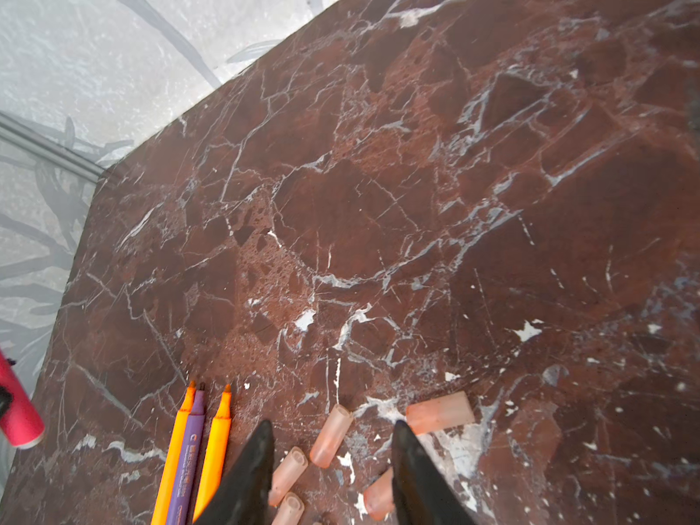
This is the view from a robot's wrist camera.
**Quick check: how far is the pen caps at (330,437) from the spot at (388,264)? Measure in centimeters.**
Around 12.1 cm

**For this image, is the camera closer to the spot at (68,299) or not, when compared with the pen caps at (330,437)? (Y/N)**
N

**Is it the case that the spot at (659,97) is closer to the camera than the spot at (19,365)? (Y/N)**
Y

**The spot at (659,97) and the spot at (19,365): distance? Measure in centimeters.**
Around 86.1 cm

